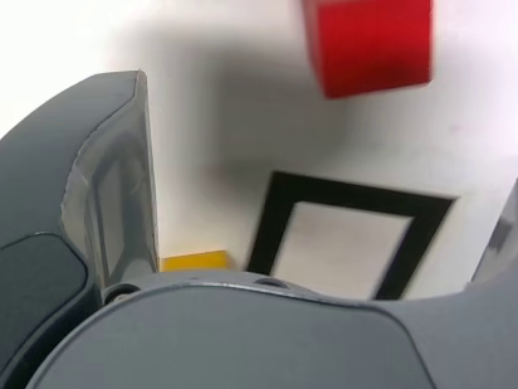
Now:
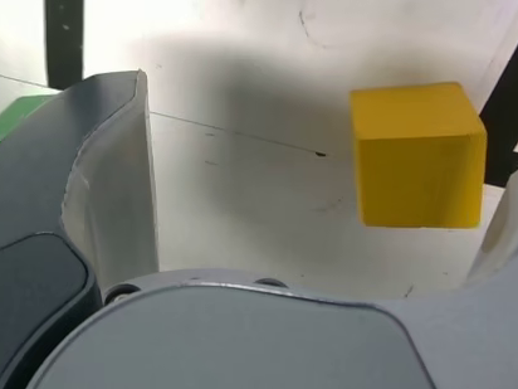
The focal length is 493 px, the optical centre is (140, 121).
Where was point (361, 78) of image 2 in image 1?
[166, 251]
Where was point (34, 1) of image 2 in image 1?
out of view
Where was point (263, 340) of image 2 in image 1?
on the gripper
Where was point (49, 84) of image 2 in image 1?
out of view
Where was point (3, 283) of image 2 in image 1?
on the gripper
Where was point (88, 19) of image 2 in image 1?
out of view
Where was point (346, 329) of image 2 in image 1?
on the gripper
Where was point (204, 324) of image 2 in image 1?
on the gripper
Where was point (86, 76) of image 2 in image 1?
out of view
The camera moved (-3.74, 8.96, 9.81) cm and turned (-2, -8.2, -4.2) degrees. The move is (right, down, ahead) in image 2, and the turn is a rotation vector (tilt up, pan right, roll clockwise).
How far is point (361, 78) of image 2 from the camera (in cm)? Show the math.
In image 1: (166, 251)
Lens distortion: small
Corrected for the turn = (166, 251) rotated by (2, 8.2, 4.2) degrees = (228, 239)
Disparity in y = 239 − 78 = 161 px
Pixels from centre = 239 − 121 = 118 px
Depth = (focal length × move down − pixels from centre × move ahead) / disparity = (493 × 8.96 − 118 × 9.81) / 161 = (4417.28 − 1157.58) / 161 = 3259.7 / 161 = 20.2 cm
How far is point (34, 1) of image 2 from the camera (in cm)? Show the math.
In image 1: out of view, so can't triangulate
Estimated depth ≈ 22.7 cm
